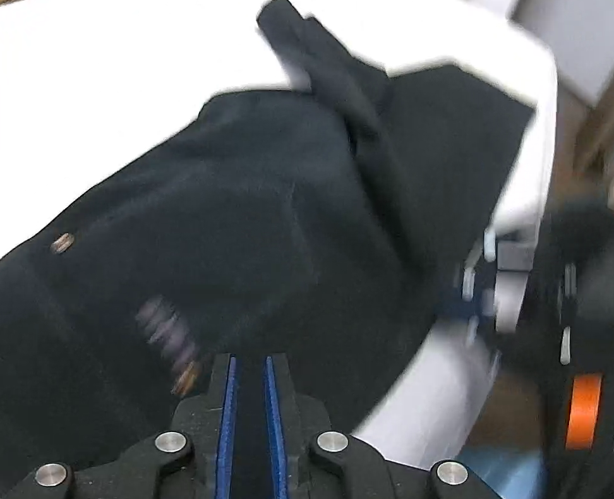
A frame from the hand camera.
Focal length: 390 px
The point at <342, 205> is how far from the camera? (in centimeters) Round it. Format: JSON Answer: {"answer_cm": 29}
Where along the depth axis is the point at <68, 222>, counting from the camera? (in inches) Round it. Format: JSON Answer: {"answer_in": 9}
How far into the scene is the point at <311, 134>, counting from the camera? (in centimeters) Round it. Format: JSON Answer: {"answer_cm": 33}
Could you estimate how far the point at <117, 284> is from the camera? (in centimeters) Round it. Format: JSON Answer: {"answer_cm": 21}
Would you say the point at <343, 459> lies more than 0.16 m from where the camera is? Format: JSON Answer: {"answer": false}
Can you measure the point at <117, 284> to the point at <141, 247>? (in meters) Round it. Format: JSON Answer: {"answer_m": 0.03}
